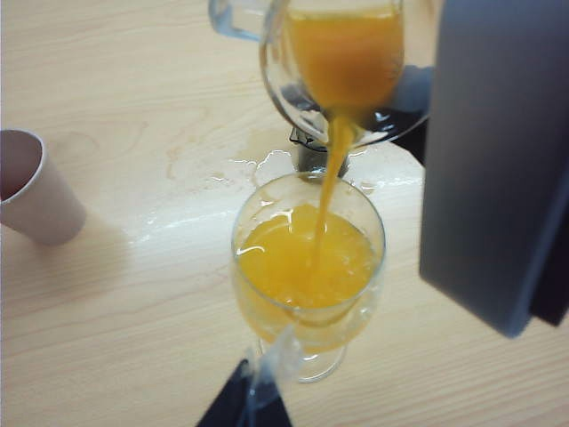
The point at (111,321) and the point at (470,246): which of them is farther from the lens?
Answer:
the point at (111,321)
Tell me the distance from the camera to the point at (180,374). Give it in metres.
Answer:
0.329 m
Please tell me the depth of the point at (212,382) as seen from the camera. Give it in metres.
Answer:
0.325 m
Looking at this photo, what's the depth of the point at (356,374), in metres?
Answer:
0.326 m
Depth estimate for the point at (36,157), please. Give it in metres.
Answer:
0.351 m
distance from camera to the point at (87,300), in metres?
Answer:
0.360 m
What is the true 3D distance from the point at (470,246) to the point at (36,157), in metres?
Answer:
0.379 m
